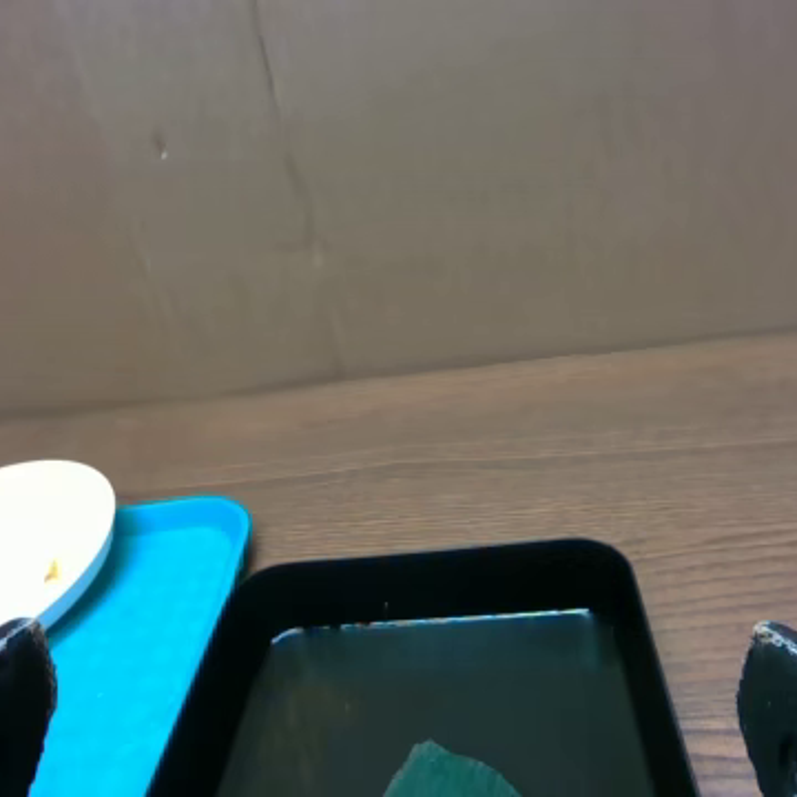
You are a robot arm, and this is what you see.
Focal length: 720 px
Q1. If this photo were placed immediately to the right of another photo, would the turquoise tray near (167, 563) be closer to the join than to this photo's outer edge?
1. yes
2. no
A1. 1

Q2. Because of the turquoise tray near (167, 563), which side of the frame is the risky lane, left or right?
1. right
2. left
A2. 2

